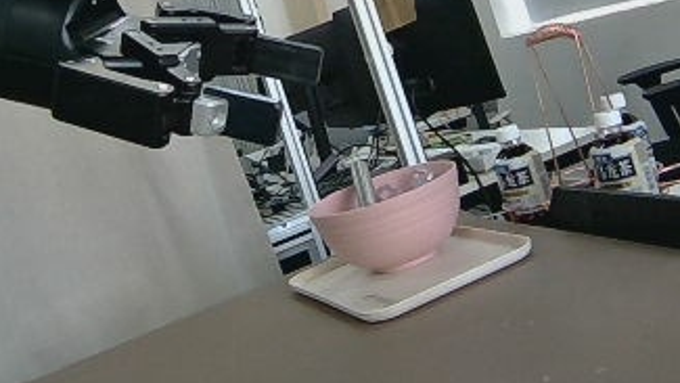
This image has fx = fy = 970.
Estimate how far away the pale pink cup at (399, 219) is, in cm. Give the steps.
Actual size ≈ 16.8 cm
Edges: (328, 243), (457, 200)
Size in the image = √((457 - 328)² + (243 - 200)²) = 136 px
Distance from the camera = focal length × actual size / size in the image = 970 × 16.8 / 136 = 119.8 cm
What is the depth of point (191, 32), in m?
0.53
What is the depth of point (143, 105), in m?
0.48
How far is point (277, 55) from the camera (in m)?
0.55
